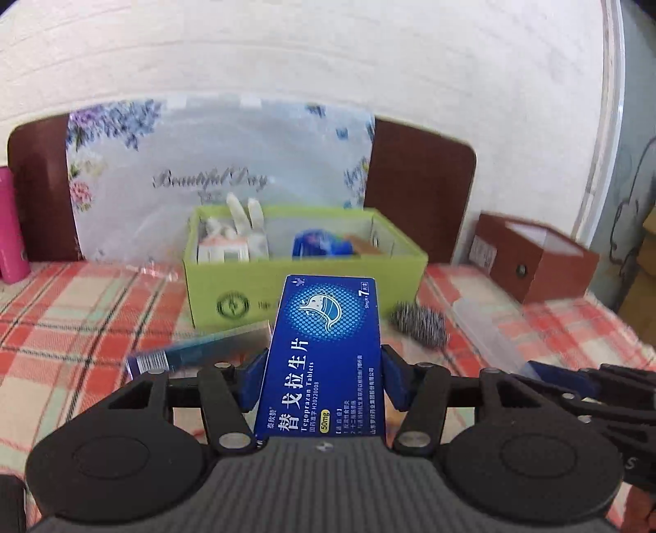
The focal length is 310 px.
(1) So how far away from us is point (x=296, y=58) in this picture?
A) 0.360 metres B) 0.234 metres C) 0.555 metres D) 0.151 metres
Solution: A) 0.360 metres
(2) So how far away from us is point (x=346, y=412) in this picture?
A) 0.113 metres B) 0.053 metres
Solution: A) 0.113 metres
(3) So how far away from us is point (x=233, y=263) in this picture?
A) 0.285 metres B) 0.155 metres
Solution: A) 0.285 metres
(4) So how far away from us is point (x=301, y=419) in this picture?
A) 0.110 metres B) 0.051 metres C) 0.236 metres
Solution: A) 0.110 metres
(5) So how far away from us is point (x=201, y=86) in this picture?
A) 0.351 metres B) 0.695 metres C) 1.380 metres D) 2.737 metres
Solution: A) 0.351 metres
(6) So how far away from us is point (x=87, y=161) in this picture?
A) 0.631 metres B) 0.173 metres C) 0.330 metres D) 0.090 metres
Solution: C) 0.330 metres
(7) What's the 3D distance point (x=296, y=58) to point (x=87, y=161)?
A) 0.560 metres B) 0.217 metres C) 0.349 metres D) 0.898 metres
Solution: C) 0.349 metres
